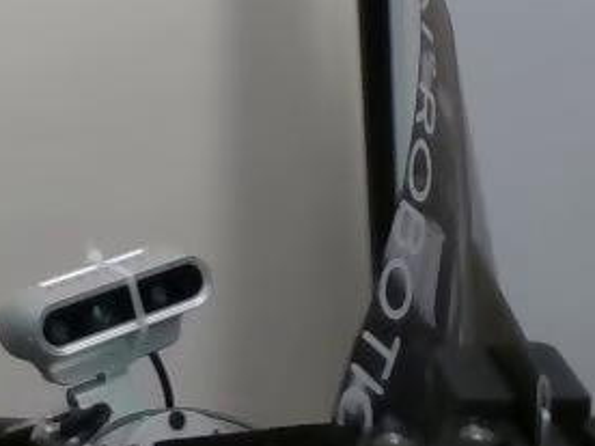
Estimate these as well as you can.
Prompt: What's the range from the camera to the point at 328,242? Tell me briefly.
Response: About 77.8 cm.

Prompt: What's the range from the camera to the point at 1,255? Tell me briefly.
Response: About 74.5 cm.

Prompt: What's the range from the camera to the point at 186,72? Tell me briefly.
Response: About 72.8 cm.

